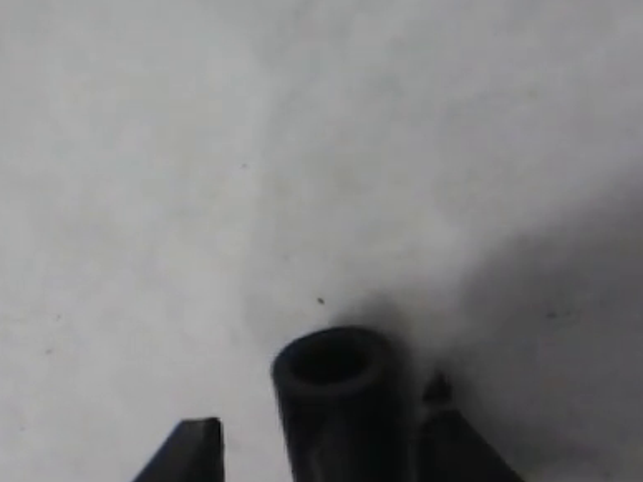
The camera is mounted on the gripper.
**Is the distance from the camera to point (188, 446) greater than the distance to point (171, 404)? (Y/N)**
N

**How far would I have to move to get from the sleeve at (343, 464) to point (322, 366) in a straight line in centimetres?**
1.5

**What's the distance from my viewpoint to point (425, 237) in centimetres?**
11.3

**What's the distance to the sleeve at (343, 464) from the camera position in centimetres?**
11.4

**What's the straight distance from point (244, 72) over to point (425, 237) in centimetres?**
3.6

